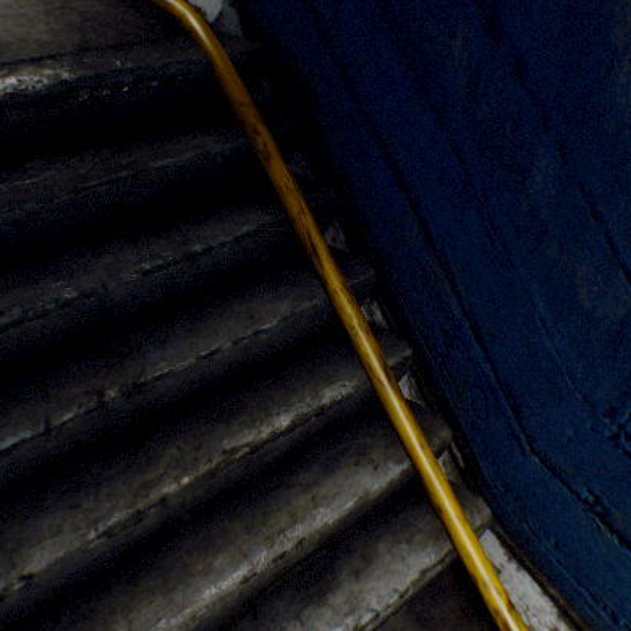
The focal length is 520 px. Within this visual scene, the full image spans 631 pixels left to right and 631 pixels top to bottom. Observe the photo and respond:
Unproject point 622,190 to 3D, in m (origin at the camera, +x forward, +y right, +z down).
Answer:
(1.01, 0.60, -0.25)

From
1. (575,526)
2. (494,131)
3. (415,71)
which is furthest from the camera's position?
(575,526)

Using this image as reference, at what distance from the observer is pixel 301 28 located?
5.32ft

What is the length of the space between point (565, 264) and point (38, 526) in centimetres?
147

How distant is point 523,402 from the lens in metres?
1.51

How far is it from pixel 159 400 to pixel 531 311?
108cm

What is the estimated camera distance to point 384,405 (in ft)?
5.84

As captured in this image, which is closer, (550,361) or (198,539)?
(550,361)

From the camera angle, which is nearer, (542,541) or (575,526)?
(575,526)

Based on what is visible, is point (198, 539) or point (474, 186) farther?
point (198, 539)

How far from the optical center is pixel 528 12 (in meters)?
0.99

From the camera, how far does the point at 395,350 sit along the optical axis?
1.86m

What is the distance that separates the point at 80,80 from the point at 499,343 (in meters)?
1.53

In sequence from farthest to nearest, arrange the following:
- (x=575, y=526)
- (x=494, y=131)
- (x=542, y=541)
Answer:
(x=542, y=541), (x=575, y=526), (x=494, y=131)

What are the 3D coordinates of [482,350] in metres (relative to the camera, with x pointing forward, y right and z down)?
(1.56, 0.49, 0.09)

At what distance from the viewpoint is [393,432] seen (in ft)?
6.04

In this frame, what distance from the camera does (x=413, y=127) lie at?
4.58 feet

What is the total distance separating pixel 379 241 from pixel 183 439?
0.89m

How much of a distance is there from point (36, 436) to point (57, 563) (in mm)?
319

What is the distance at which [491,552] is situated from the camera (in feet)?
6.23

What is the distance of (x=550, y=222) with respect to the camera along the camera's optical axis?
3.85 ft

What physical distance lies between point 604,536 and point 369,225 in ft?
3.65

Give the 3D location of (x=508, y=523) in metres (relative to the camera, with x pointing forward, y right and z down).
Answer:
(1.83, 0.64, 0.68)
